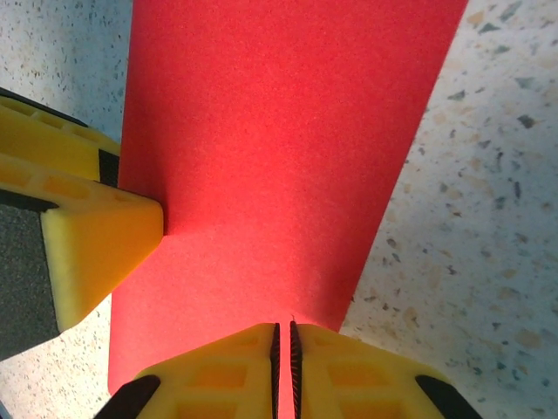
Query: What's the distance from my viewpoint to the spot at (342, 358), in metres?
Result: 0.069
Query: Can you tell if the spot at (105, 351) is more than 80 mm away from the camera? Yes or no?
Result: Yes.
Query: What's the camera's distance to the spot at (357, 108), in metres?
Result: 0.082
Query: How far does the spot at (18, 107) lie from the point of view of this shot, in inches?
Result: 4.7
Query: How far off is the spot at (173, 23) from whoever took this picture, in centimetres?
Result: 9.8
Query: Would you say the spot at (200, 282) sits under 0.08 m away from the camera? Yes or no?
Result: No.
